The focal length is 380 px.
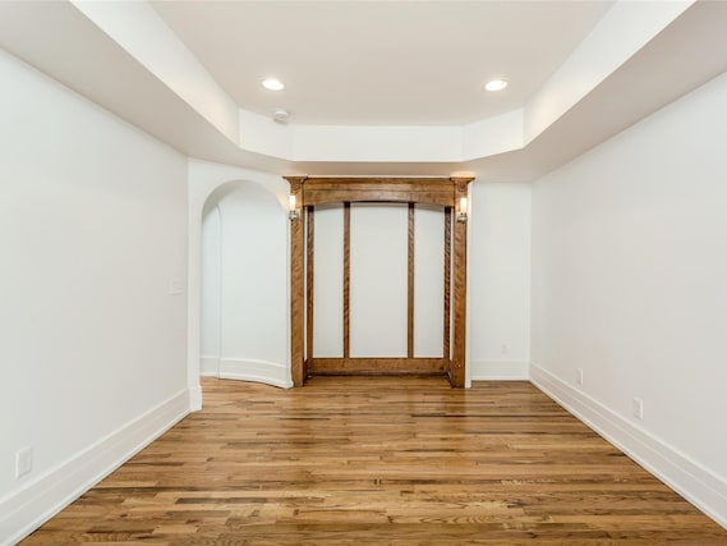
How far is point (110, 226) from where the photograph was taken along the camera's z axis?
8.10 feet

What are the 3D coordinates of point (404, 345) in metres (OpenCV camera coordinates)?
(0.49, 0.86, 4.53)

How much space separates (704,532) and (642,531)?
295 mm

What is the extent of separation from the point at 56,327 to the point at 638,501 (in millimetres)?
3250

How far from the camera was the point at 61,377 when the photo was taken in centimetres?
212

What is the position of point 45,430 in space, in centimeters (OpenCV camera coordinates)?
(-161, 80, 202)

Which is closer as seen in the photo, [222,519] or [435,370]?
[222,519]

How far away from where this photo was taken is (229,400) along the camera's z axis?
3710mm

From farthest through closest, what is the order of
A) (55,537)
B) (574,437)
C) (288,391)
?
(288,391)
(574,437)
(55,537)

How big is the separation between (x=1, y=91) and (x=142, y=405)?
6.67ft

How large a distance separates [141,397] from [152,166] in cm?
166

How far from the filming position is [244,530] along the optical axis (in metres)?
1.88

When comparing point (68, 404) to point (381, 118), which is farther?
point (381, 118)

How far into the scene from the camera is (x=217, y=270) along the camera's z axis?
449 cm

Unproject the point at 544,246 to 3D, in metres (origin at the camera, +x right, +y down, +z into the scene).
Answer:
(1.92, -0.28, 3.98)

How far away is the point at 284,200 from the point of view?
4075mm

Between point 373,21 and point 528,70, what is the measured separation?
115cm

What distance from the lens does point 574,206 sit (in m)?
3.36

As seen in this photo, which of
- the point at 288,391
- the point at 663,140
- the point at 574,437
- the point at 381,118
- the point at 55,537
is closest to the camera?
the point at 55,537

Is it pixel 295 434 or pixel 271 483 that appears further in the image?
pixel 295 434

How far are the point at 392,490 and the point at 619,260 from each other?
7.25ft

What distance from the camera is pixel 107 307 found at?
8.06ft

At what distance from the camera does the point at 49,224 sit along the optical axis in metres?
2.04
